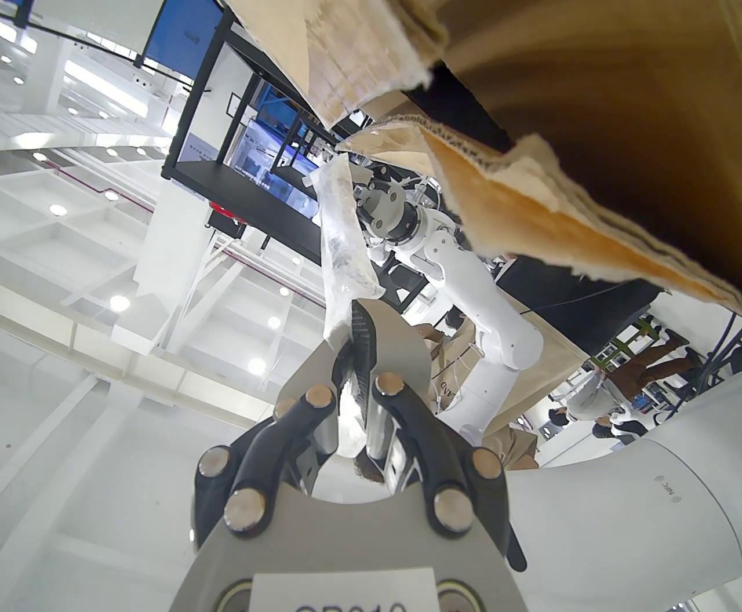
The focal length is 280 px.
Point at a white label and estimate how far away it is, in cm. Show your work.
Position in the image: (395, 589)
Opposite edges: (252, 589), (436, 589)
Size in pixels = 436 - 252 = 184 px
True size ~ 3.8 cm
Distance from the camera = focal length * true size / size in pixels = 280 * 3.8 / 184 = 5.8 cm
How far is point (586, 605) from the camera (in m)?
0.295
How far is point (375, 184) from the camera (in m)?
0.349
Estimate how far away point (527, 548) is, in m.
0.362
